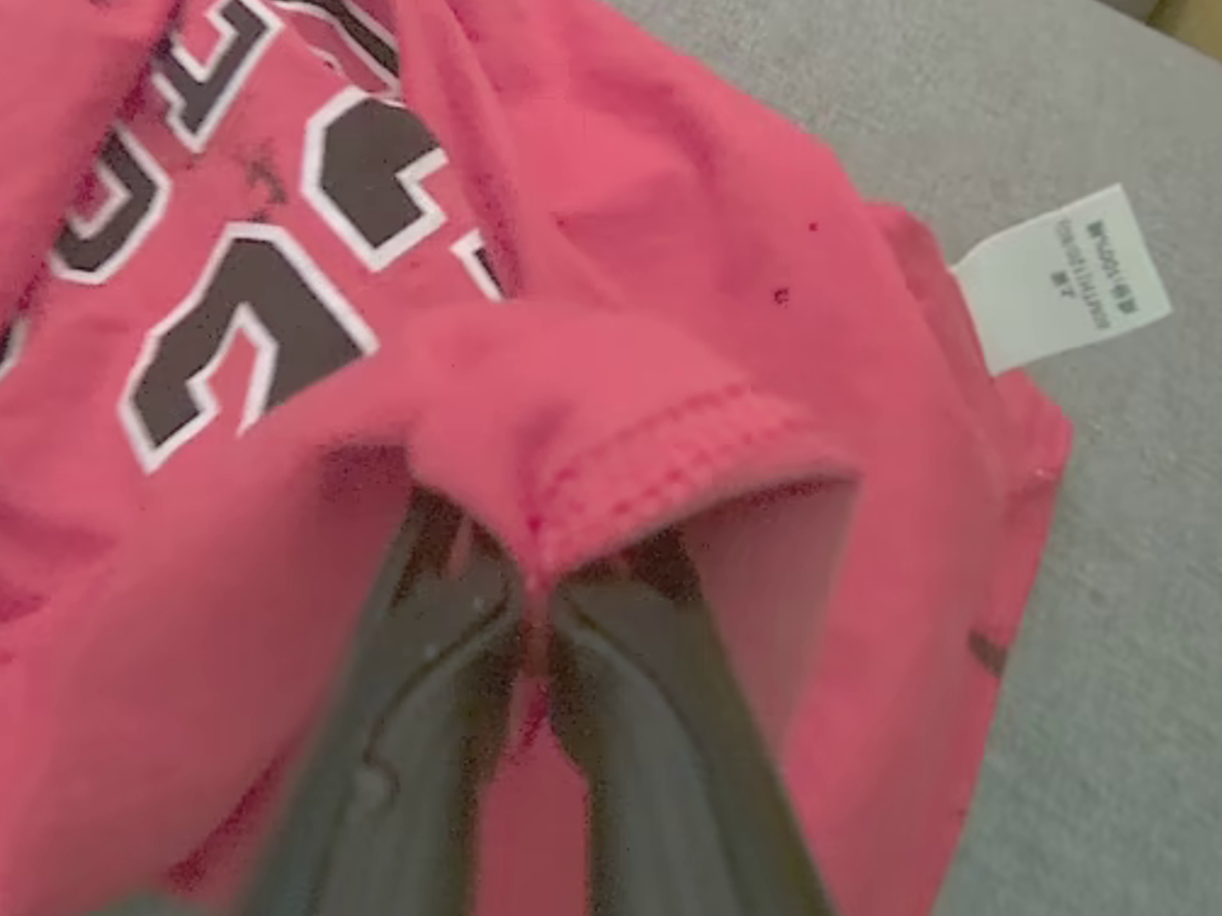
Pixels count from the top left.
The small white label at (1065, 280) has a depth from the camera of 20.5 cm.
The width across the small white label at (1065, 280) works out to 3.0 cm.
